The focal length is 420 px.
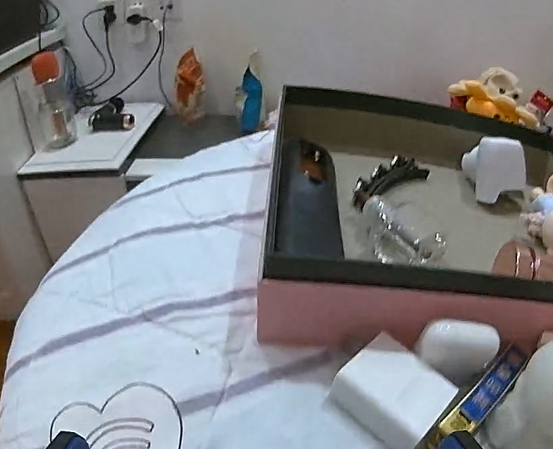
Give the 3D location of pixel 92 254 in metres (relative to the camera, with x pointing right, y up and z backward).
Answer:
(-0.120, -0.016, -0.256)

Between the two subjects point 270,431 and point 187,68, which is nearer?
point 270,431

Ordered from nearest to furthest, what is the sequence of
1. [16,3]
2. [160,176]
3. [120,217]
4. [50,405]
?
1. [50,405]
2. [120,217]
3. [160,176]
4. [16,3]

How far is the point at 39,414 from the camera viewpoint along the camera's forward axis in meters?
0.163

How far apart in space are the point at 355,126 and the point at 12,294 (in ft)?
3.396

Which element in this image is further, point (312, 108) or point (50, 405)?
point (312, 108)

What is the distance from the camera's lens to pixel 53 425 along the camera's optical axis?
0.159 m

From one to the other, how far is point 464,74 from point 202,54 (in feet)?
2.445

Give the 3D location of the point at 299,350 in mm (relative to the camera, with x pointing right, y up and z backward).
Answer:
(12, -64, -206)

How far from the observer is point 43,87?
0.880m

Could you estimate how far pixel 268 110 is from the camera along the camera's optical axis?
1.203 metres

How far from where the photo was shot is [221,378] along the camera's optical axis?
0.189 m

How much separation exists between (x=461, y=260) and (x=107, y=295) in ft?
0.761

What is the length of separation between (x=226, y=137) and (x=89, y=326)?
93.7 cm

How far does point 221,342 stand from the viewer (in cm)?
20.7

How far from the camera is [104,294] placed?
0.227 meters

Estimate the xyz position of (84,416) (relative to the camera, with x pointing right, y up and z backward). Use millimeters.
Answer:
(-91, -86, -165)

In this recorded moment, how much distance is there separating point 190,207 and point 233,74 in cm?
95.8

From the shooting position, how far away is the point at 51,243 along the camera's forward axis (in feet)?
3.488

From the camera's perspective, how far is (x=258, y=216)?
11.74 inches

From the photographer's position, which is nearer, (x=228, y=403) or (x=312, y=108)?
(x=228, y=403)

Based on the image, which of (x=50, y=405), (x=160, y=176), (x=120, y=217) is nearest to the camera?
(x=50, y=405)

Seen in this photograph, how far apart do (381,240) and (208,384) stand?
0.143 metres
